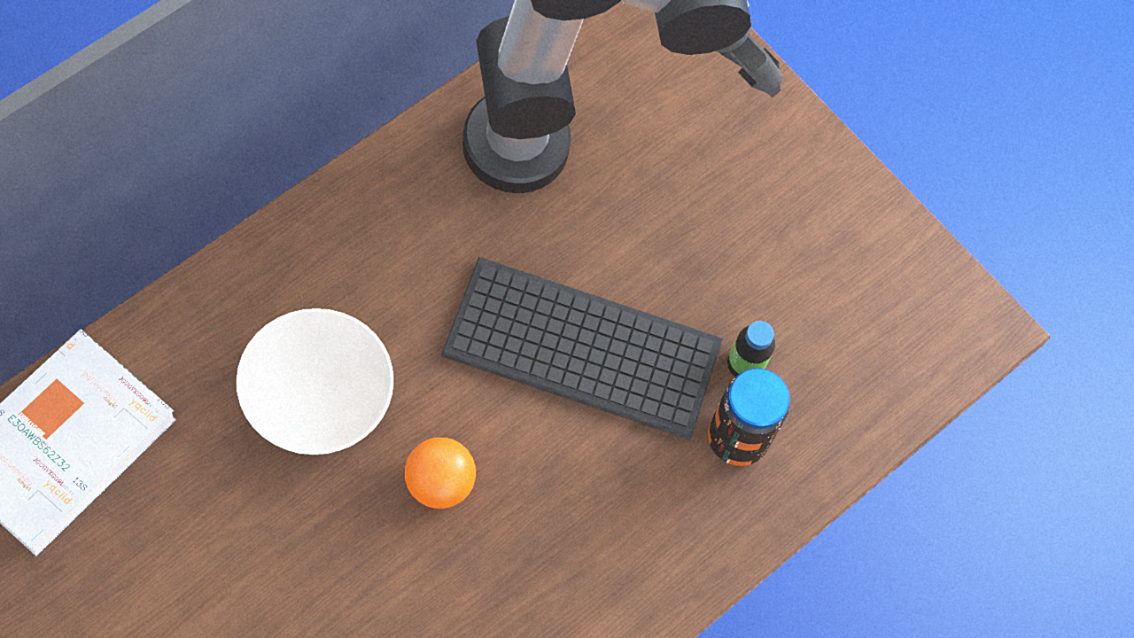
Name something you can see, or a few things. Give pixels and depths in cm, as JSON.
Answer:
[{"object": "bottle", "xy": [751, 348], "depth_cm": 215.6}, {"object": "book", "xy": [71, 438], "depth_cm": 209.1}]

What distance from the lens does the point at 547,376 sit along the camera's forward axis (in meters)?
2.186

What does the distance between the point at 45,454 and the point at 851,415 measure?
908 millimetres

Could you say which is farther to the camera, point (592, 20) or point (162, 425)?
point (592, 20)

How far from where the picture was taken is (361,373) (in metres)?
2.170

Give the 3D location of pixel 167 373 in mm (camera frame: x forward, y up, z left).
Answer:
(2163, -62, 451)

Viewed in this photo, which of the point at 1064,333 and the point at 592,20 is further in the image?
the point at 1064,333

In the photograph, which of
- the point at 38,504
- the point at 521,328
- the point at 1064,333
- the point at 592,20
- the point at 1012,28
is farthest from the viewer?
the point at 1012,28

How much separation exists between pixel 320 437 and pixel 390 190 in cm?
32.2

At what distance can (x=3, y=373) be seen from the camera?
249.7cm

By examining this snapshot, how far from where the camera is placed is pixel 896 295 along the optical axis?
2.285 meters

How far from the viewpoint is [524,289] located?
2.228 metres

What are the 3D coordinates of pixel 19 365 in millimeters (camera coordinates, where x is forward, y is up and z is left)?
(2513, -61, 718)

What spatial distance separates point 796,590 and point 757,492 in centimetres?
89.9

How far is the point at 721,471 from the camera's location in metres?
2.178

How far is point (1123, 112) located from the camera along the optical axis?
11.254 feet

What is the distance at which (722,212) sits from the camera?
2307mm

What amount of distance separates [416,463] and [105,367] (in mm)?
367
